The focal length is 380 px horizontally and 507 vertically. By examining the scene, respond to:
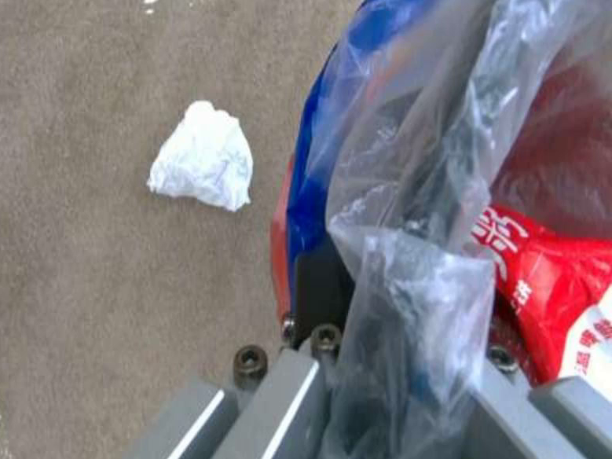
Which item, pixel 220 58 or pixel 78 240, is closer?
pixel 78 240

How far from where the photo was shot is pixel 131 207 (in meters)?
0.414

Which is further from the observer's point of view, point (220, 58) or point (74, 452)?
point (220, 58)

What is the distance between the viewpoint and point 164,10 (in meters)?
0.435

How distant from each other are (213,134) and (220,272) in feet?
0.385

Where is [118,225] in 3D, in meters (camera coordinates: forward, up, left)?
(0.409, 0.003, 0.200)

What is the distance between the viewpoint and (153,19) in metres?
0.431

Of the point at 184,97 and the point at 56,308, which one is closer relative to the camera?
the point at 56,308

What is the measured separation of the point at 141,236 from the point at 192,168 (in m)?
0.080

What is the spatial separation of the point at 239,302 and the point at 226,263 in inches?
1.51

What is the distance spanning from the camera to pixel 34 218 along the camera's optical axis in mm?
383

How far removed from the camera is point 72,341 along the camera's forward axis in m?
0.389

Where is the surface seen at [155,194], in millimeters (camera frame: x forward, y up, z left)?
(423, 29, 165)

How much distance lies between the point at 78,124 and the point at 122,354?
0.609 feet

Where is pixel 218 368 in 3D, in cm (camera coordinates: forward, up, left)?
(44.8, -12.2, 10.2)

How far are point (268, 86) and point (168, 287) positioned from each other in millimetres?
215

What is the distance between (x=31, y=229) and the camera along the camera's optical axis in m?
0.382

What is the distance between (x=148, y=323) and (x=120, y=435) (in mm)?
92

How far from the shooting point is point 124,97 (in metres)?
0.416

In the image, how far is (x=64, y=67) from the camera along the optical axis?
0.399 meters

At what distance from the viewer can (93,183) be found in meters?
0.403
